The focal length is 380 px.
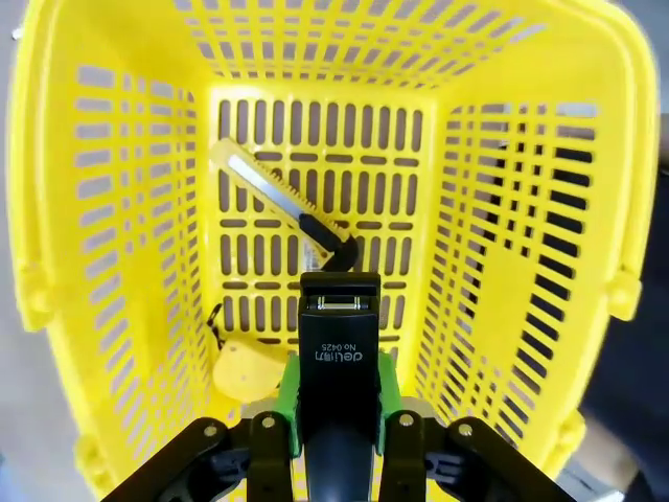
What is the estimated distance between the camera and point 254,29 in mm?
162

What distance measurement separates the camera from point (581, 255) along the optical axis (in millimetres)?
162

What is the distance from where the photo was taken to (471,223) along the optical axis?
0.258 m

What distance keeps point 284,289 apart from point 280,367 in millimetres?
69

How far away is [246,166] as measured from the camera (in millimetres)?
276

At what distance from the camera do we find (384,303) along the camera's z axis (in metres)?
0.335

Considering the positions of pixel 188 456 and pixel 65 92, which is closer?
pixel 188 456

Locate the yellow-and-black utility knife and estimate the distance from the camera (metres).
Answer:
[277,204], 0.287 metres

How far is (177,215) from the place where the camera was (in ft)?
0.773

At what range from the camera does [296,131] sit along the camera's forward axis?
28.1 centimetres

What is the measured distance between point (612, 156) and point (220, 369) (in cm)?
32.0

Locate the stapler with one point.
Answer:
(337,346)

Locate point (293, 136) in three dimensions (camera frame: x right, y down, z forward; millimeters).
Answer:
(-32, -95, 282)

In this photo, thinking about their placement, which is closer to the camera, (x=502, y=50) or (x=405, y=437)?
(x=405, y=437)

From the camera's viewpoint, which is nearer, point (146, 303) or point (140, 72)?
point (140, 72)

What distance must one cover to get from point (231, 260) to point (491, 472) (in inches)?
10.30

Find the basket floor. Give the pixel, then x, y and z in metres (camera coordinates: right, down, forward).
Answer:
[241,231], at (-0.075, -0.022, 0.298)

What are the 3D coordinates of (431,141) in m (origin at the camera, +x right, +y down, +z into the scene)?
(0.079, -0.097, 0.295)

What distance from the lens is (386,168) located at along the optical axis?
299mm

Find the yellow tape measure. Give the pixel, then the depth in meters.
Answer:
[246,370], 0.313 meters

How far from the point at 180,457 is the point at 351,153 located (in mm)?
254
